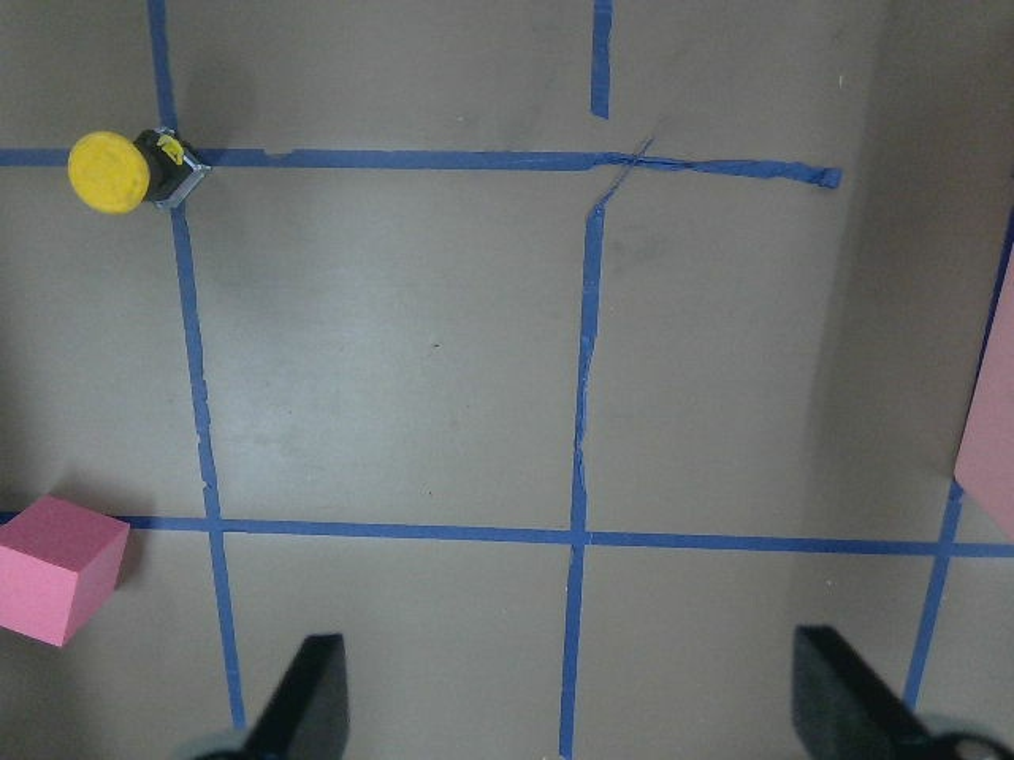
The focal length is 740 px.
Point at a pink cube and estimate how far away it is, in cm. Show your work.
Pixel: (60, 550)
Edges: (31, 635), (74, 506)
Span in pixels = √((74 - 31)² + (635 - 506)²) = 136 px
Physical span ≈ 8.2 cm
Depth = focal length × physical span / span in pixels = 740 × 8.2 / 136 = 44.6 cm
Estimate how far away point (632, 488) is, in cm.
46.7
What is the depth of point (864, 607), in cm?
48.4
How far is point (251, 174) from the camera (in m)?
0.421
